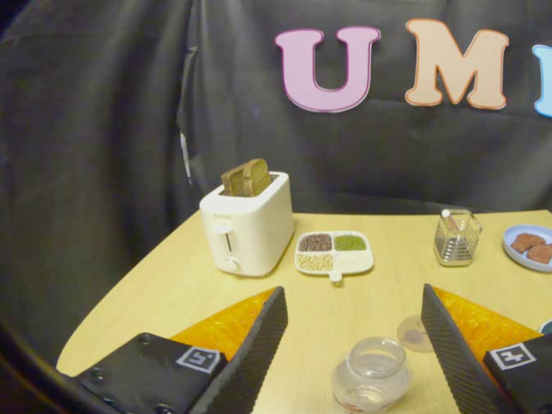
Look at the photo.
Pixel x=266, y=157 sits 0.799 meters from the camera.
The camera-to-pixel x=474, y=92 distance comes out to 0.562 meters.
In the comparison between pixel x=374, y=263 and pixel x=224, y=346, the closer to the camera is pixel x=224, y=346.
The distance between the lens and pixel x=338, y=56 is 0.626 meters.
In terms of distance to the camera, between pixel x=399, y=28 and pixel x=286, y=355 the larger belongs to pixel x=399, y=28.
